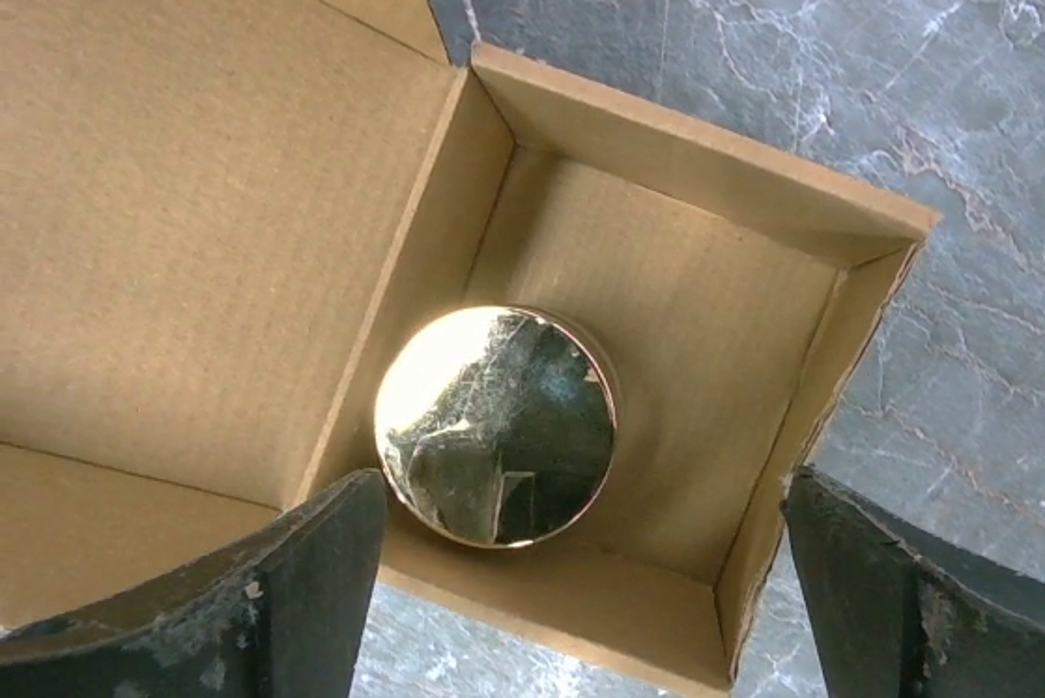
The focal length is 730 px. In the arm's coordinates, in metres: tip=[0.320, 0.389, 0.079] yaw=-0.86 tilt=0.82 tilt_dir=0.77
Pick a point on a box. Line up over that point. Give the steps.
Box: pixel (264, 182)
Where the gripper would land: (587, 479)
Offset right in the picture: about -0.063 m
Offset up in the picture: about 0.062 m
Picture right, in the arm's axes = (cos(yaw), sin(yaw)) = (cos(-0.86), sin(-0.86)) = (0.652, -0.758)
Picture up, in the arm's axes = (-sin(yaw), cos(yaw)) = (0.758, 0.652)
Move = offset right * picture right + offset up * picture up = -0.063 * (0.652, -0.758) + 0.062 * (0.758, 0.652) = (0.006, 0.088) m
Target = tip + move = (0.320, 0.389) + (0.006, 0.088) = (0.326, 0.477) m
Length of the move = sqrt(0.006^2 + 0.088^2) = 0.088 m
Lined up to begin with (within 0.02 m)? 0.088 >= 0.02, so no
